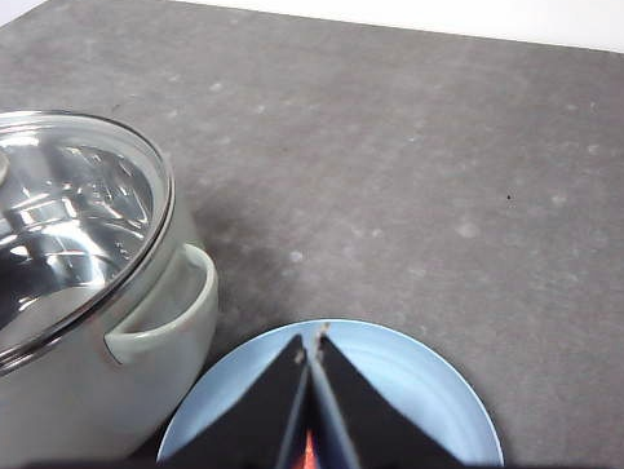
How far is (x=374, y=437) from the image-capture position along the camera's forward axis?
85 mm

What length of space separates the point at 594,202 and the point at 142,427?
40.0 cm

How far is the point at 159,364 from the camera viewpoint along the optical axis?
328 millimetres

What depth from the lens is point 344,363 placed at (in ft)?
0.372

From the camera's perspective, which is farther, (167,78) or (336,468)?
(167,78)

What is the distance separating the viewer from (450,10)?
729 millimetres

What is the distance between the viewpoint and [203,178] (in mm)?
575

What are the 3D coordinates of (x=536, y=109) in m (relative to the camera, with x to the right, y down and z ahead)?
(0.231, -0.129, 0.604)

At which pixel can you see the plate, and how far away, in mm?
(429,386), 380 mm

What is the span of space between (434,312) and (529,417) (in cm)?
9.8

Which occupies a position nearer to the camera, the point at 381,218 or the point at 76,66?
the point at 381,218

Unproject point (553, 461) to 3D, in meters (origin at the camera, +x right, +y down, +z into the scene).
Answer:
(0.144, 0.135, 0.348)

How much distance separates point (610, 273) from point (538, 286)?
0.056 metres

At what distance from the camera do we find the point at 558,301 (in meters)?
0.429

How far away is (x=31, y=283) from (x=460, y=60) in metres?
0.520

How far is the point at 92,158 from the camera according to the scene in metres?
0.418

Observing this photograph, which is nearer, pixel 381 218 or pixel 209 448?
pixel 209 448

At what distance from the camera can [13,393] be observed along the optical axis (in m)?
0.278
